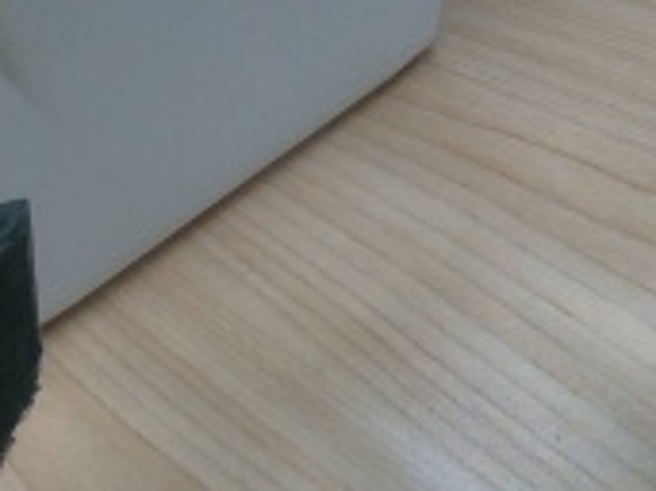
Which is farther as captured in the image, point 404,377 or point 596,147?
point 596,147

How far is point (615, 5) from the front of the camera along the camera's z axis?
0.814 ft

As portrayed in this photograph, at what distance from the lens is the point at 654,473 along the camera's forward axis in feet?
0.469

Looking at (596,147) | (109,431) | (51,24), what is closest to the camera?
(51,24)

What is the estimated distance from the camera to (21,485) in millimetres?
149

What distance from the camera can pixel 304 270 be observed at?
0.182 m

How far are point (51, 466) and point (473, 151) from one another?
4.72 inches

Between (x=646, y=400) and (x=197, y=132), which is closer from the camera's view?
(x=646, y=400)

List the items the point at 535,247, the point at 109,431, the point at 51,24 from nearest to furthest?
the point at 51,24 → the point at 109,431 → the point at 535,247

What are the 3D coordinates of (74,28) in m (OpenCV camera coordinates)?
(-0.043, -0.037, 0.138)

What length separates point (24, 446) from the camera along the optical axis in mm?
154

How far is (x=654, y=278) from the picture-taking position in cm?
17.3

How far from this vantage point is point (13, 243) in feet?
0.285

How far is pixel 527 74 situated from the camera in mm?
227

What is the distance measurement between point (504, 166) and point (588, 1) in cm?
8.2

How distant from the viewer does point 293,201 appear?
0.198 m

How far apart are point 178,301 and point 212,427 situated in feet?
0.110

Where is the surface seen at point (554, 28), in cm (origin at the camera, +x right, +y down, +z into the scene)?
(6.5, -6.3, 24.2)

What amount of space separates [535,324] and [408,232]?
3.6cm

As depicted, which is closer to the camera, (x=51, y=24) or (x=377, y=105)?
(x=51, y=24)

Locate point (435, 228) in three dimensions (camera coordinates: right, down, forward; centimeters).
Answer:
(2.4, -0.4, 18.8)

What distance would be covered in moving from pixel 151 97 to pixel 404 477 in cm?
8.4

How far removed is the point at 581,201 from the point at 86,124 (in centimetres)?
10.9
